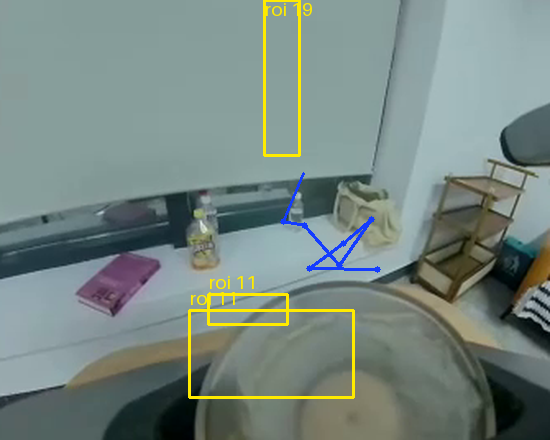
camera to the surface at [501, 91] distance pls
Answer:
Roughly 105.6 cm.
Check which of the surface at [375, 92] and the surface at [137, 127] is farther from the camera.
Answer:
the surface at [375, 92]
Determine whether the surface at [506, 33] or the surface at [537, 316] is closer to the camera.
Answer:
Closer: the surface at [537, 316]
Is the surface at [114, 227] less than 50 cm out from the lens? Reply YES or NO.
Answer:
NO
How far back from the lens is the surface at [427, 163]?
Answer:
Roughly 101.0 cm from the viewpoint.
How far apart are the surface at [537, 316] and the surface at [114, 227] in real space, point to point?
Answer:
The distance is about 196.9 cm.
